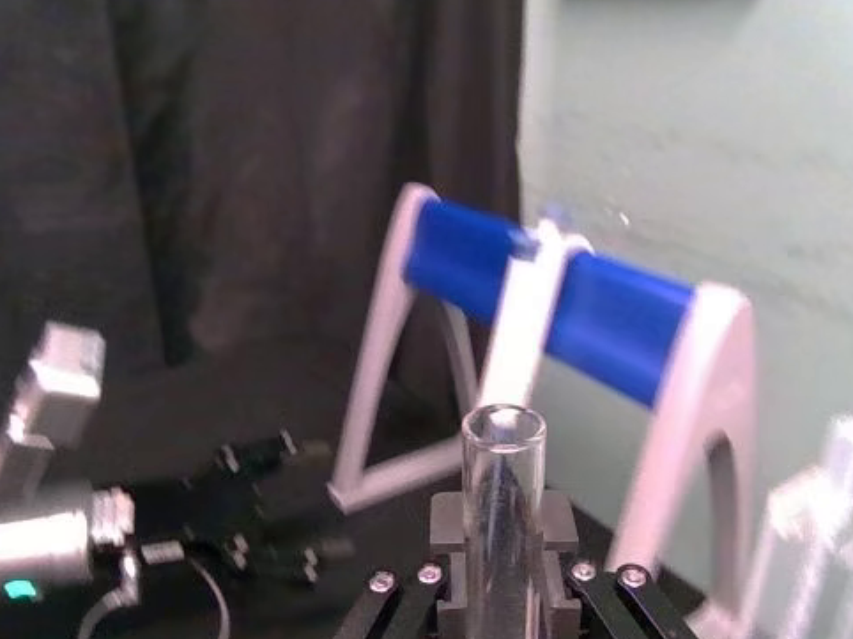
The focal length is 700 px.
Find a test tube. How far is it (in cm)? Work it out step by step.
Pixel: (501, 553)
Edge pixels: (464, 530), (540, 529)
Size in pixels = √((540 − 464)² + (530 − 529)²) = 76 px
Physical size ≈ 1.5 cm
Depth = focal length × physical size ÷ size in pixels = 700 × 1.5 ÷ 76 = 13.8 cm
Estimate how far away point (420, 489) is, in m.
0.642
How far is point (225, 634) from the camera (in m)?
0.434
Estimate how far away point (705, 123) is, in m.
0.763
